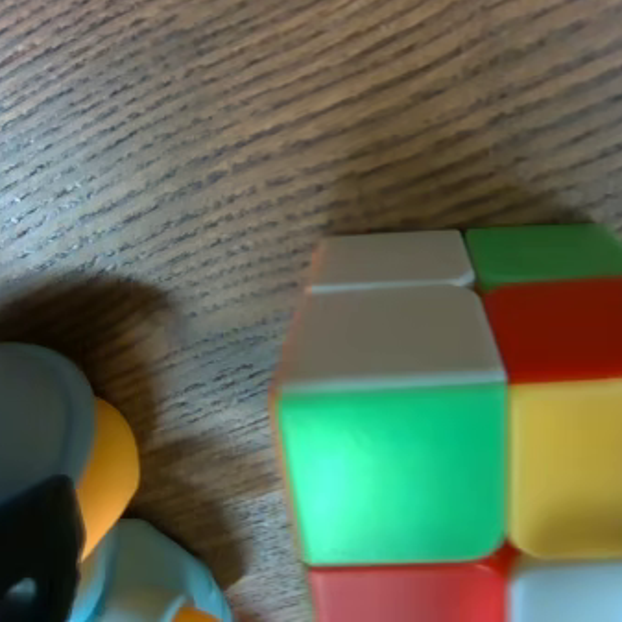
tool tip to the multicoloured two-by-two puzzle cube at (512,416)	42 millimetres
